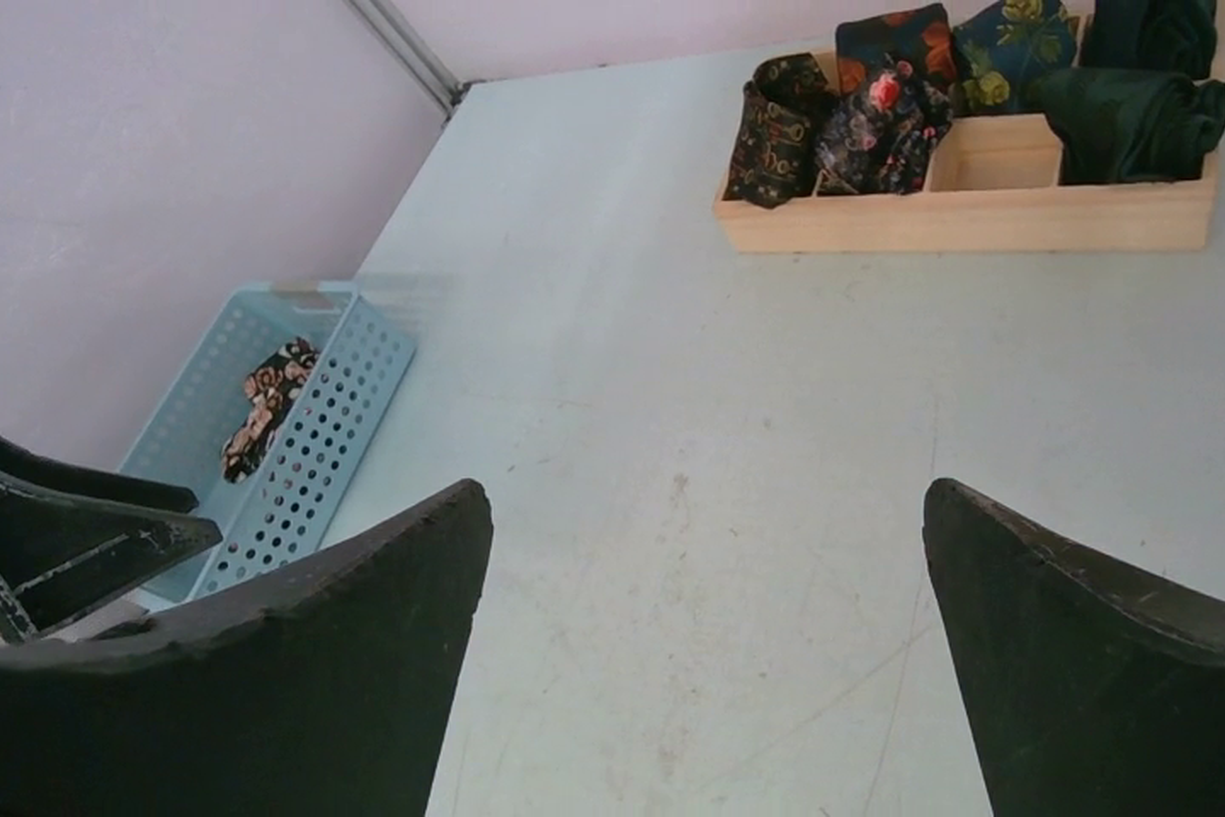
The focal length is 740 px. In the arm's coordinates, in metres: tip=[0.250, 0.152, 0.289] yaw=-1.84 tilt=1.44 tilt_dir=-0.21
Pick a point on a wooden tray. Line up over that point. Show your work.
Wooden tray: pixel (994, 205)
Spot straight below the gripper: (941, 707)
Gap right in the picture ≈ 0.086 m
Gap up in the picture ≈ 0.277 m
Picture right, in the arm's axes = (cos(yaw), sin(yaw)) = (cos(-1.84), sin(-1.84)) = (-0.266, -0.964)
Picture up, in the arm's axes = (-sin(yaw), cos(yaw)) = (0.964, -0.266)
Move = gap right × picture right + gap up × picture up = 0.086 × (-0.266, -0.964) + 0.277 × (0.964, -0.266) = (0.244, -0.157) m
Goal = tip + move = (0.250, 0.152) + (0.244, -0.157) = (0.494, -0.005) m
Length of the move = √(0.244² + (-0.157)²) = 0.290 m
Lined up before moving (within 0.02 m)? 0.290 ≥ 0.02, so no
